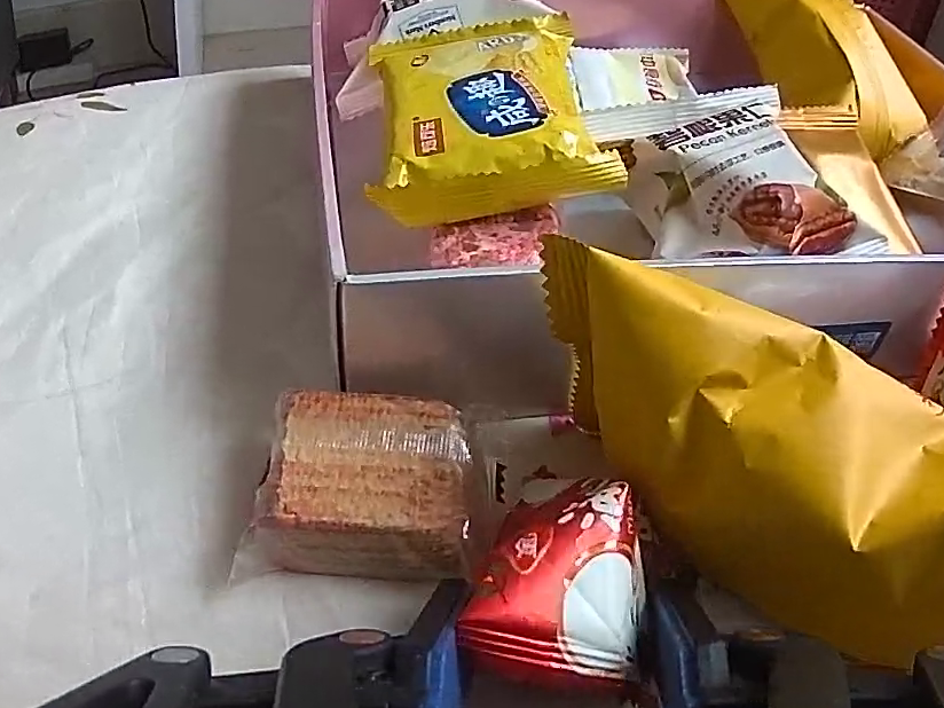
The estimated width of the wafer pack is 4.3 centimeters.
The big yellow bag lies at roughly 13.8 centimeters from the camera.
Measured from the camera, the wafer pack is 16.6 centimeters away.
